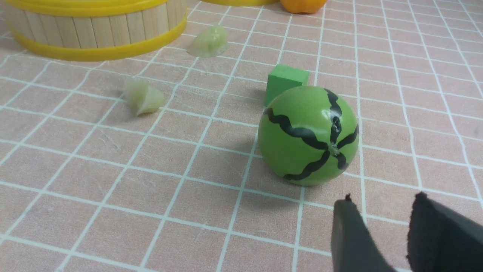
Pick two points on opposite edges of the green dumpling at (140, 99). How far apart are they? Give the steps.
Physical span ≈ 3.2 cm
Opposite edges: (132, 112), (150, 85)
Apparent span = √((150 − 132)² + (112 − 85)²) = 32 px
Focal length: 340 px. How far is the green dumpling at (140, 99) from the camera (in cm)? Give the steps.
Depth = focal length × physical span / apparent span = 340 × 3.2 / 32 = 34.0 cm
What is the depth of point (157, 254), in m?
0.231
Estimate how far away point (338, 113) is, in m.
0.235
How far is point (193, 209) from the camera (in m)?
0.258
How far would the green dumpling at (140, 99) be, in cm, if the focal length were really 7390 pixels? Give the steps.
Depth = focal length × physical span / apparent span = 7390 × 3.2 / 32 = 739.0 cm
